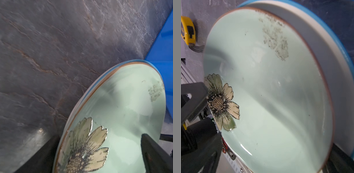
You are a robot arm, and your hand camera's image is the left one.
(1) How far left or right of the fingertips is the flower at (x=92, y=147) in millimeters? Positive means right.
Solution: -8
(2) How far is the flower at (x=92, y=147) from me, looking through this camera in millimeters?
Solution: 119
